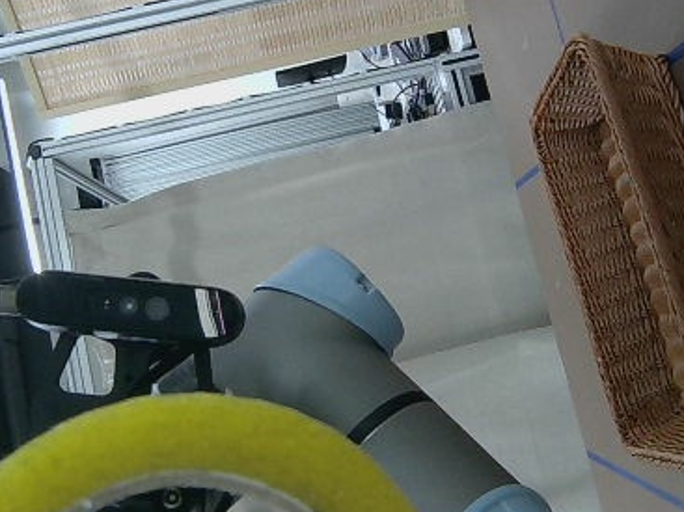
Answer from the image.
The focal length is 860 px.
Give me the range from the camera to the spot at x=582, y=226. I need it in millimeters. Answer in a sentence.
The spot at x=582, y=226 appears at a camera distance of 843 mm.
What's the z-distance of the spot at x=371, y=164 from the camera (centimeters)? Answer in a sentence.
The spot at x=371, y=164 lies at roughly 185.2 cm from the camera.
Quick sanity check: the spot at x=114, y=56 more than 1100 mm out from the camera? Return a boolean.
True
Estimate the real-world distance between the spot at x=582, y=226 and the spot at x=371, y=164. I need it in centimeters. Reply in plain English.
Straight-line distance, the spot at x=582, y=226 to the spot at x=371, y=164: 103.7 cm.
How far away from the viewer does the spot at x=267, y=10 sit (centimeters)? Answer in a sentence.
Relative to the camera, the spot at x=267, y=10 sits at a depth of 181.3 cm.
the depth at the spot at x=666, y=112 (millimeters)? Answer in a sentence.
The estimated depth of the spot at x=666, y=112 from the camera is 644 mm.
